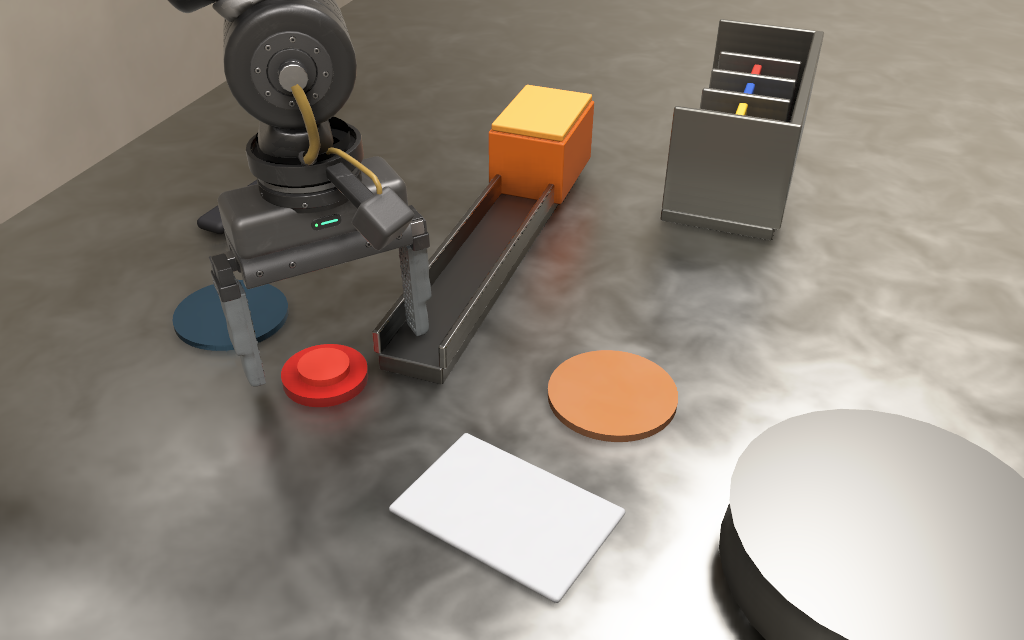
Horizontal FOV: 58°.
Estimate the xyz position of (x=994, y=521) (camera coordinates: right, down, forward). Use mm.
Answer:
(263, 110, 506)

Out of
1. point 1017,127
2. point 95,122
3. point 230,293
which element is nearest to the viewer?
point 230,293

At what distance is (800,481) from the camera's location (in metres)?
0.528

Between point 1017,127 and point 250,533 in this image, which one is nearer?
point 250,533

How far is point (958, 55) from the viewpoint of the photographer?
118.7 cm

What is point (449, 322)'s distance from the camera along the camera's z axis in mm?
688

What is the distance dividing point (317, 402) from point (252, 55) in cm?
24.0

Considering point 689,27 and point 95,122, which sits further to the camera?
point 95,122

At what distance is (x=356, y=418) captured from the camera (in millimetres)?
625

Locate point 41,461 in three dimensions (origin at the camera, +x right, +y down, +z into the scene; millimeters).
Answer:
(-299, 90, 589)

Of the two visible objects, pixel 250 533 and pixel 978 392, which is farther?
pixel 978 392

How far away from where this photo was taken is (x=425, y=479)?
574 mm

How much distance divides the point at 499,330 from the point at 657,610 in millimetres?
266

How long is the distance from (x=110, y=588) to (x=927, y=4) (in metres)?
1.328

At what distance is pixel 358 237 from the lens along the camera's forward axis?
0.590m

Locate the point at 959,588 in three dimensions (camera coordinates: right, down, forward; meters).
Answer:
(0.227, 0.136, 0.470)

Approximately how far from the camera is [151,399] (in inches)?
25.10

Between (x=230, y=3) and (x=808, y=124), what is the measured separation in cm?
70.7

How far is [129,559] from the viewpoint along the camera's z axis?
528 millimetres

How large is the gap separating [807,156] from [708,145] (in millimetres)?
215

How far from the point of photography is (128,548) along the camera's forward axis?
0.534m

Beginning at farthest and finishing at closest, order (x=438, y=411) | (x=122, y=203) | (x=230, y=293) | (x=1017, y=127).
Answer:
(x=1017, y=127), (x=122, y=203), (x=438, y=411), (x=230, y=293)

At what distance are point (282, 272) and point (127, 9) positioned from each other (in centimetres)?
240.7
